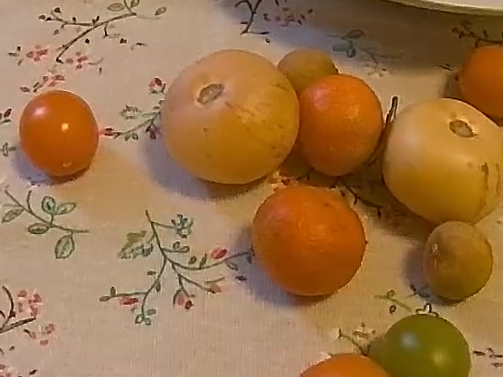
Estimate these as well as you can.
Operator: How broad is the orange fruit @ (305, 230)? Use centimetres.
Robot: ~3.8 cm.
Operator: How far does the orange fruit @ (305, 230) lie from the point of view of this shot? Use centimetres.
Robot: ~21.9 cm.
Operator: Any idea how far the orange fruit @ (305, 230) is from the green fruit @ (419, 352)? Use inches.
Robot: ~2.1 in.
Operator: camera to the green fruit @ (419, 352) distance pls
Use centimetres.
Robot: ~20.3 cm.
